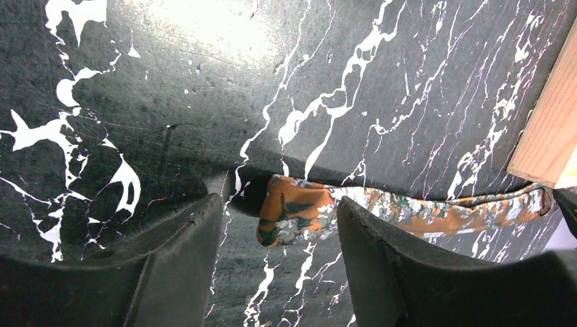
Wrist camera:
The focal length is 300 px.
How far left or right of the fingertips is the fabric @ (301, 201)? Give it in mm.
Right by 12 millimeters.
